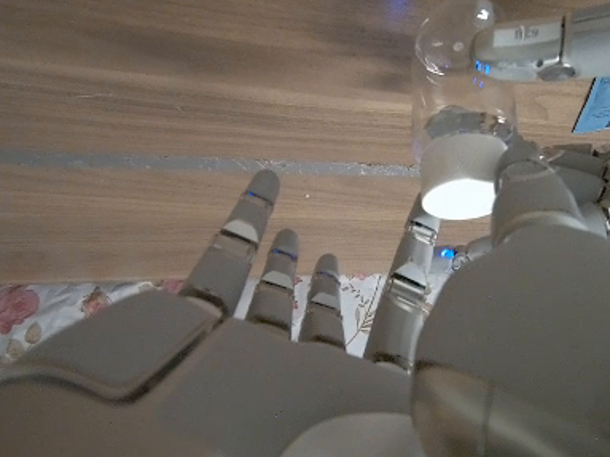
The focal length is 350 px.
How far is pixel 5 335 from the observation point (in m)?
0.522

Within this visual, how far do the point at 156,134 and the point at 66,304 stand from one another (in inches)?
13.73

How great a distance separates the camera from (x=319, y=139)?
33.7 cm

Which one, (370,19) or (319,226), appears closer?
(370,19)

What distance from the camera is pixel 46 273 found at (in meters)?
0.519

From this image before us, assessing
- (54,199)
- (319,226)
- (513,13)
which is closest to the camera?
(513,13)

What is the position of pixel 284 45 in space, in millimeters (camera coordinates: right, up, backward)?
(-11, 116, -263)

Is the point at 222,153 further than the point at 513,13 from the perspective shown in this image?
Yes

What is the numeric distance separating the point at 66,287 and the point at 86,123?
12.83 inches

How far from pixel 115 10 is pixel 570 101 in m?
0.364

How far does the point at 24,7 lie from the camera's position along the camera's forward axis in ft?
0.801

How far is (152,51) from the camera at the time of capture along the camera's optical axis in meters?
0.266

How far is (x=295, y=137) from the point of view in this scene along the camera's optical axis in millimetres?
334

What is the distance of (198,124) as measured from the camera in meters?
0.319

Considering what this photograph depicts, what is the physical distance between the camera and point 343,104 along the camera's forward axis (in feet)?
1.002

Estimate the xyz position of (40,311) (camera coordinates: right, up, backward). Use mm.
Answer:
(-351, -108, -541)

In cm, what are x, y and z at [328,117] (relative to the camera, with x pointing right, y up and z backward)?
(2.4, 8.8, -31.5)

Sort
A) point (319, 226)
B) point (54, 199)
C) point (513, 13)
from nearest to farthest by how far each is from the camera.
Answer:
point (513, 13) < point (54, 199) < point (319, 226)

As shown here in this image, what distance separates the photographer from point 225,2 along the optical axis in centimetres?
24.0

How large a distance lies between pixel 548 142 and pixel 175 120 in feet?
1.188

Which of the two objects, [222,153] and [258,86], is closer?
[258,86]

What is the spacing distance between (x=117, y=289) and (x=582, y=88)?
614 millimetres

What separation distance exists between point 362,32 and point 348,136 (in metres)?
0.092
